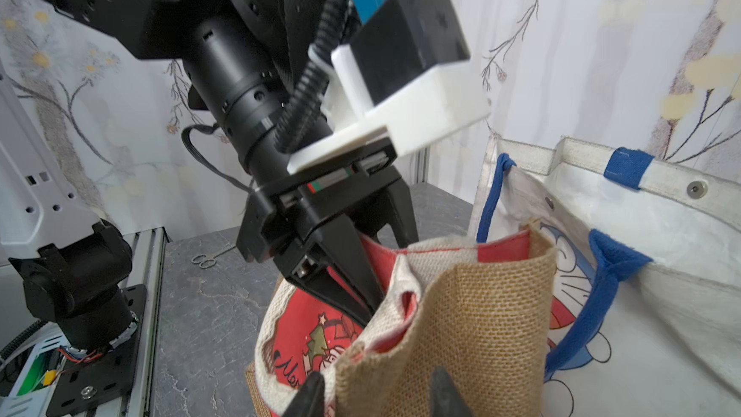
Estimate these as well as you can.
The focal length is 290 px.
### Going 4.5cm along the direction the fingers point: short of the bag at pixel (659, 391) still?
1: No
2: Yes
2

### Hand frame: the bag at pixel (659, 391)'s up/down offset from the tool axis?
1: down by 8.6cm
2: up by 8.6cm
1

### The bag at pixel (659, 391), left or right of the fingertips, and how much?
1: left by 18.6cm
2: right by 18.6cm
2

